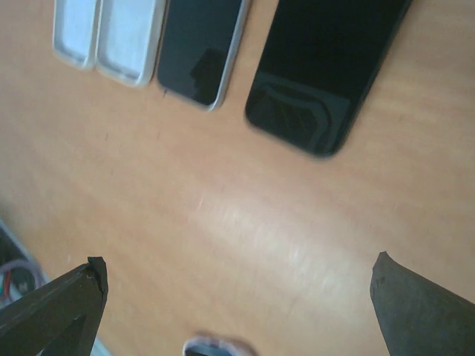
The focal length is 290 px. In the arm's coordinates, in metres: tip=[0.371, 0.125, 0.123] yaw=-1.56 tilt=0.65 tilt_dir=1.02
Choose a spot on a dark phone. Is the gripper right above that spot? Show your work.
Dark phone: pixel (203, 29)
Where the gripper would land: (330, 212)
Offset right in the picture ~ -0.092 m
Offset up in the picture ~ 0.126 m
Picture right, in the arm's axes = (cos(yaw), sin(yaw)) = (cos(-1.56), sin(-1.56)) = (0.011, -1.000)
Picture up, in the arm's axes = (-sin(yaw), cos(yaw)) = (1.000, 0.011)
Move = offset right * picture right + offset up * picture up = -0.092 * (0.011, -1.000) + 0.126 * (1.000, 0.011) = (0.125, 0.093) m
Target = tip + move = (0.371, 0.125) + (0.125, 0.093) = (0.496, 0.218) m
Distance to move = sqrt(0.125**2 + 0.093**2) = 0.156 m
Lined up (within 0.02 m)? 0.156 >= 0.02, so no
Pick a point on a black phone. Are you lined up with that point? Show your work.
Black phone: pixel (327, 46)
Where the gripper would land: (330, 212)
Offset right in the picture ~ -0.002 m
Offset up in the picture ~ 0.099 m
Picture right, in the arm's axes = (cos(yaw), sin(yaw)) = (cos(-1.56), sin(-1.56)) = (0.011, -1.000)
Picture up, in the arm's axes = (-sin(yaw), cos(yaw)) = (1.000, 0.011)
Move = offset right * picture right + offset up * picture up = -0.002 * (0.011, -1.000) + 0.099 * (1.000, 0.011) = (0.099, 0.003) m
Target = tip + move = (0.371, 0.125) + (0.099, 0.003) = (0.470, 0.128) m
Distance to move = sqrt(0.099**2 + 0.003**2) = 0.099 m
Lined up (within 0.02 m)? 0.099 >= 0.02, so no
